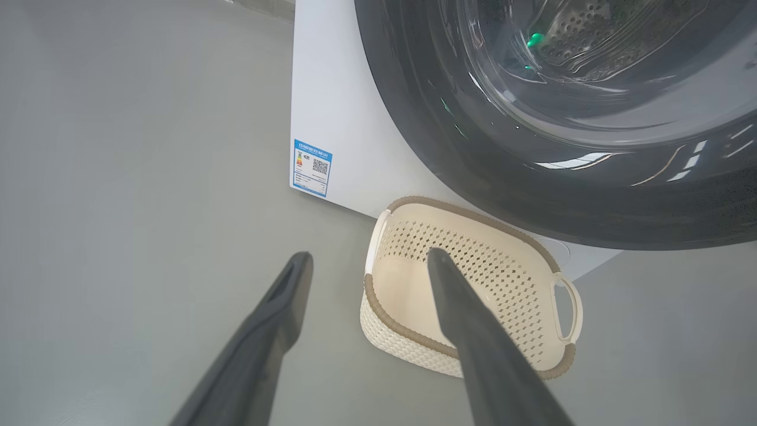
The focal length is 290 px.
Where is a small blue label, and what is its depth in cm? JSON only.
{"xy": [311, 167], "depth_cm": 47.1}
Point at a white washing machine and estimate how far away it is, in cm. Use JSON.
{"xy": [342, 118], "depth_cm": 39.1}
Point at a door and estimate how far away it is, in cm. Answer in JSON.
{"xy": [533, 178], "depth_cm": 33.5}
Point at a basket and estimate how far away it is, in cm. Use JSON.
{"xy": [508, 284], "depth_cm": 47.3}
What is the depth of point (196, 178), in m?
0.499
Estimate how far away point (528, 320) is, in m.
0.417
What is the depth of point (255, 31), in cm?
91.6
